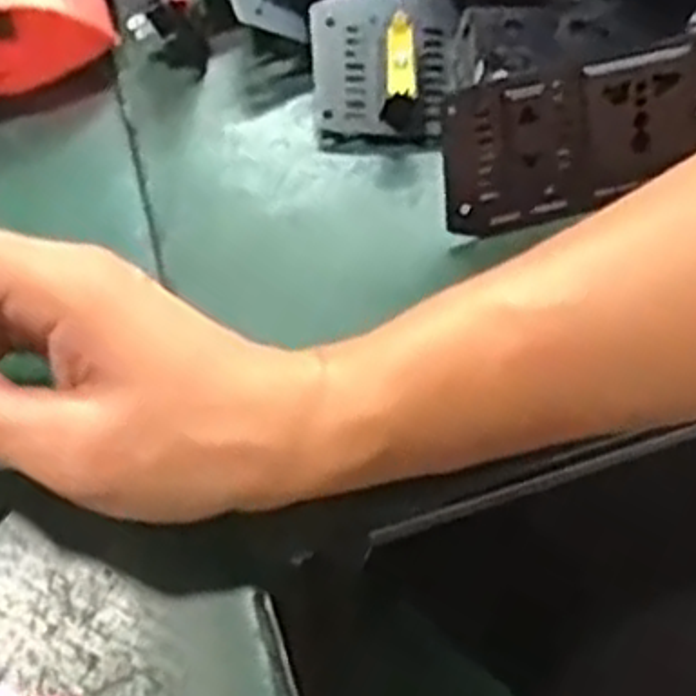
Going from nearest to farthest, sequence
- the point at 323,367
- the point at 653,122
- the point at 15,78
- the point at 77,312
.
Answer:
the point at 77,312
the point at 323,367
the point at 653,122
the point at 15,78

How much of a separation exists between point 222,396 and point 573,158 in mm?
163

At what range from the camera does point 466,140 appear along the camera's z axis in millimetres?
384

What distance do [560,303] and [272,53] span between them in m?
0.167

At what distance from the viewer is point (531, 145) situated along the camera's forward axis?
15.35 inches

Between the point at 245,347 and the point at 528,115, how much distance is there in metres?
0.131

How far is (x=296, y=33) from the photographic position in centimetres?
41.9

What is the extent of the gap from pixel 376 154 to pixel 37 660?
8.04 inches

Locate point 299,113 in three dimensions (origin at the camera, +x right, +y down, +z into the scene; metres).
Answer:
(-0.018, -0.088, 0.423)

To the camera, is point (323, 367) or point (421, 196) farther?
point (421, 196)

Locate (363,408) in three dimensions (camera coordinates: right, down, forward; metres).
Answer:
(0.004, 0.017, 0.324)

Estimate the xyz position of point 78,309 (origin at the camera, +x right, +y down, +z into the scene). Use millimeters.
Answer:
(-70, -10, 298)

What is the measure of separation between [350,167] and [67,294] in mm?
148

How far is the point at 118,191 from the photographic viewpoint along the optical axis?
0.419m

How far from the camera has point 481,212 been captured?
1.305ft

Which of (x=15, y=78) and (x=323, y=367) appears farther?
(x=15, y=78)

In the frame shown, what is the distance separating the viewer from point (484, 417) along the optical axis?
13.35 inches

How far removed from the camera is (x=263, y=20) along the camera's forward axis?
0.411 m

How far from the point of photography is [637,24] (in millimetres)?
433

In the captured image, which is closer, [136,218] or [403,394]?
[403,394]

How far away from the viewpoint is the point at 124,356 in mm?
299

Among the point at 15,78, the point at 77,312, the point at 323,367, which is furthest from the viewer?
the point at 15,78

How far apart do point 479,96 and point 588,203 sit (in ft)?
0.191
